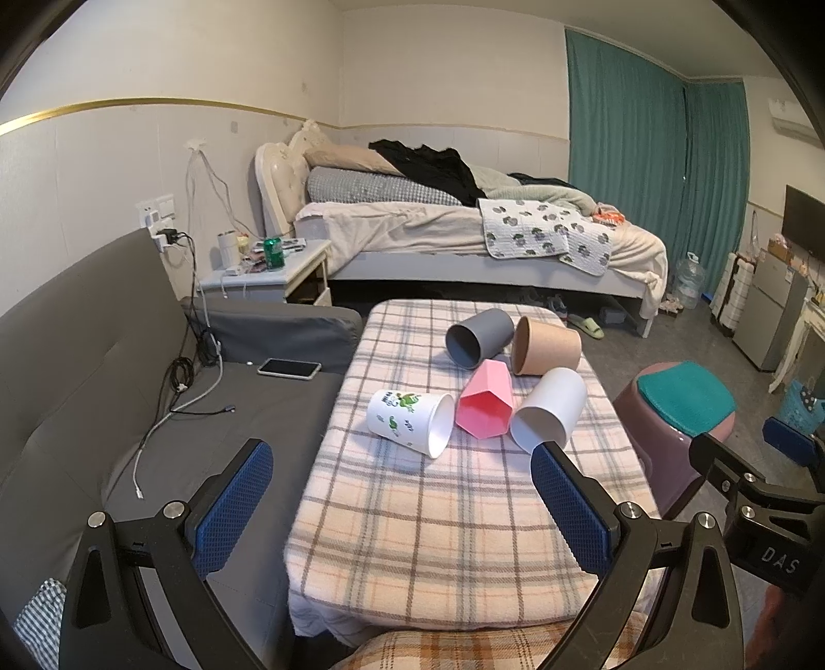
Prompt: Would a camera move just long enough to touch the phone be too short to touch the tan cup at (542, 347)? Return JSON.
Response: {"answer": "no"}

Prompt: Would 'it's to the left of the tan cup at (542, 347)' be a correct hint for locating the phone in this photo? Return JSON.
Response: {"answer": "yes"}

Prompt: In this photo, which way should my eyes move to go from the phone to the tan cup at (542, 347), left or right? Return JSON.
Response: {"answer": "right"}

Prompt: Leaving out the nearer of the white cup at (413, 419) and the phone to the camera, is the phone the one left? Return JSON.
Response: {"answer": "yes"}

